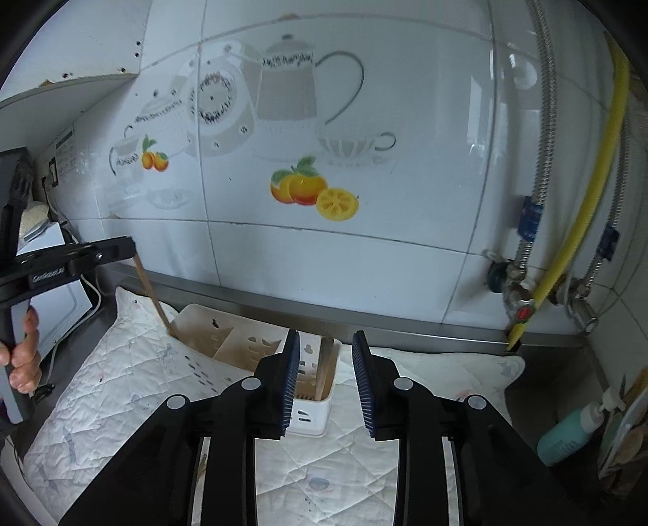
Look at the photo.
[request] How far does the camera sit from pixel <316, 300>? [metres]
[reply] 0.339 metres
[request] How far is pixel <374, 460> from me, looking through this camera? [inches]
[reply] 9.8 inches
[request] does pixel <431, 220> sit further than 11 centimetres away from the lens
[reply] yes
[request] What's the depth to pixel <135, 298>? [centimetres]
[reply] 40.0 centimetres
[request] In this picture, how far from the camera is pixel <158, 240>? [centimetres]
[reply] 35.3 centimetres
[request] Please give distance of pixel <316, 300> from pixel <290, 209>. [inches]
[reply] 5.1 inches
